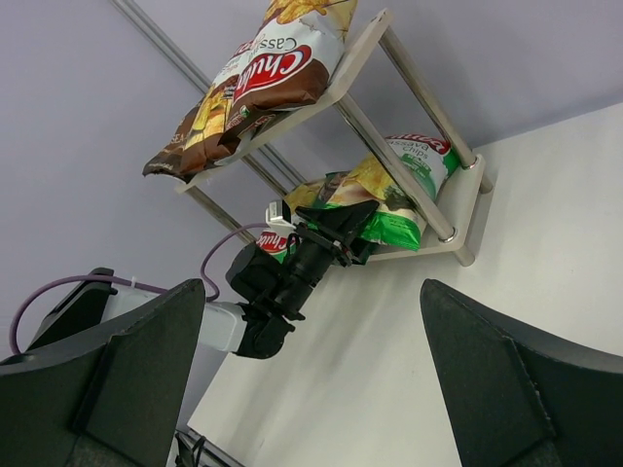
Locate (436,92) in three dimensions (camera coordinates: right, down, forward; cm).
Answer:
(23.4, -28.0, 73.2)

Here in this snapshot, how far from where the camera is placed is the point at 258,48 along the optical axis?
1.554 ft

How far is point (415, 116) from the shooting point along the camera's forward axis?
0.794 meters

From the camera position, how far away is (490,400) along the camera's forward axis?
0.298ft

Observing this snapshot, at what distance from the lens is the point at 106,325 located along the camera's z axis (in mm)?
98

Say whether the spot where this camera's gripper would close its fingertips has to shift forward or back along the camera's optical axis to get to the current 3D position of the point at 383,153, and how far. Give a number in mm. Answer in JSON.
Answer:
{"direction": "forward", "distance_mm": 338}

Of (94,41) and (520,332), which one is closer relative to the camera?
(520,332)

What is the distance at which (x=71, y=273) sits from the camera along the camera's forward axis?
775 millimetres

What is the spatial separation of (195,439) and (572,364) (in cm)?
87.2

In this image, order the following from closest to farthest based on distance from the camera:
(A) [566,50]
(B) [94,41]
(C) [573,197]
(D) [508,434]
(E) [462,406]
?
(D) [508,434]
(E) [462,406]
(C) [573,197]
(A) [566,50]
(B) [94,41]

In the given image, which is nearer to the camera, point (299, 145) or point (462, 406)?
point (462, 406)

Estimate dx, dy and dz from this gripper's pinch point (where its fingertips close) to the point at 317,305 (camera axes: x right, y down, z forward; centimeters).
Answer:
(0.7, 12.1, 64.7)

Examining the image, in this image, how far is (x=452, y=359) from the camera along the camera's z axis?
0.116 meters

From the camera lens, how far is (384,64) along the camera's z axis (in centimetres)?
73.3

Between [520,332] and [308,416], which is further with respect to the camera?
[308,416]

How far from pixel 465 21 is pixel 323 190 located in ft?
1.247

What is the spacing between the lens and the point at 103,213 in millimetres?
821

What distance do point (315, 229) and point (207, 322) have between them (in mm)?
203

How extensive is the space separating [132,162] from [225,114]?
17.11 inches

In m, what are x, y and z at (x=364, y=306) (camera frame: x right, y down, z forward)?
(0.090, 0.126, 0.694)

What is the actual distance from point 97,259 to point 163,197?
0.198 metres

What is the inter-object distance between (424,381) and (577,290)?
0.221 metres

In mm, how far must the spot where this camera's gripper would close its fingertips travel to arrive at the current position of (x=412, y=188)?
400

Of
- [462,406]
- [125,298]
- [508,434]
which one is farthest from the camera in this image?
[125,298]

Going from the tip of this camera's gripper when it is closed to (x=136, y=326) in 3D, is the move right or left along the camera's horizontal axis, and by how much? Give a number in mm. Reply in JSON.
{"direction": "left", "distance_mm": 43}

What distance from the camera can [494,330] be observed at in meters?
0.092

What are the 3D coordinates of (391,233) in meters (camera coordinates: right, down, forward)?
(0.113, -0.007, 0.565)
